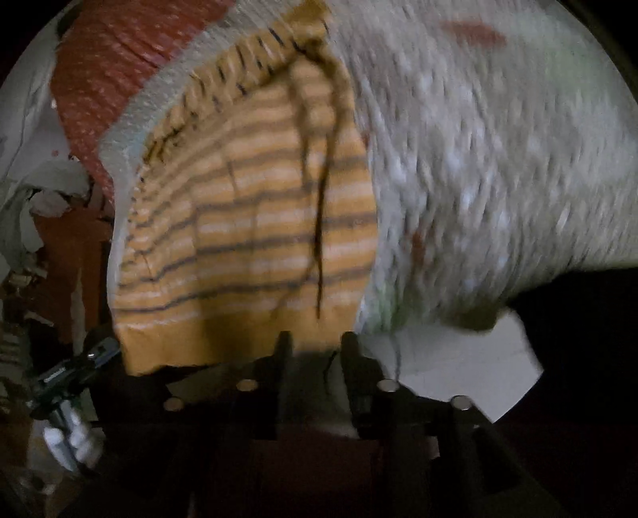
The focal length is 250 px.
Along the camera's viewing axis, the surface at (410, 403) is 6.8 centimeters out.
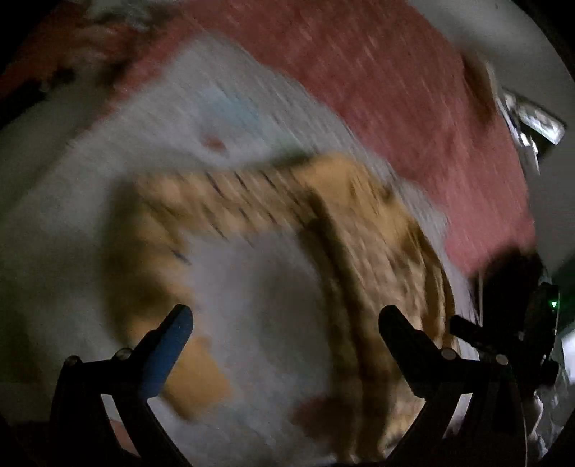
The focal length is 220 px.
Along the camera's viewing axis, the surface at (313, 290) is 23.4 centimeters out.
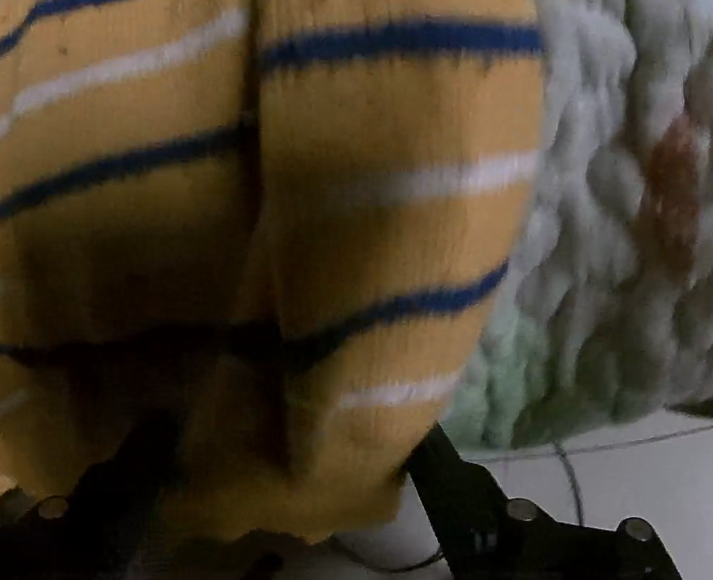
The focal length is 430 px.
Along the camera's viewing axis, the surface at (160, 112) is 7.3 centimeters out.
